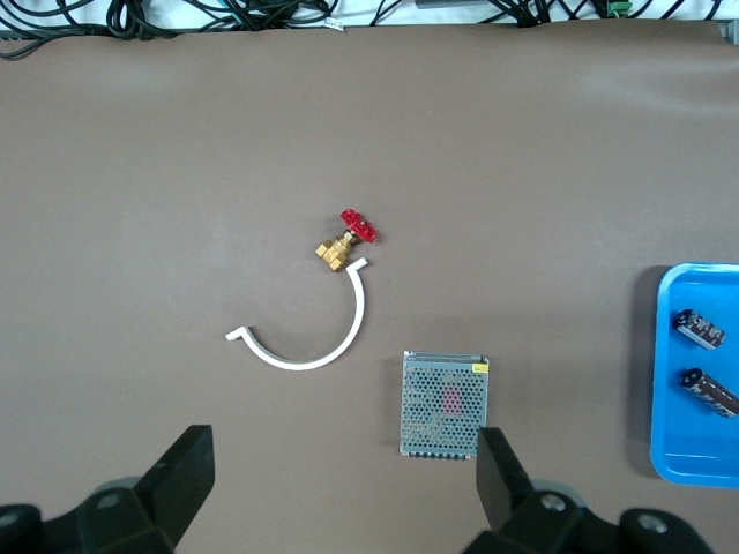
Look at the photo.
the capacitors at pixel [700, 328] distance to camera (centimeters): 51.9
the spot at [649, 345] distance to camera (centimeters): 55.6
the spot at [467, 157] distance to camera (centimeters): 56.8
the spot at [321, 233] distance to camera (centimeters): 57.5
the spot at [87, 148] distance to camera (centimeters): 58.9
the spot at [454, 196] distance to camera (centimeters): 56.8
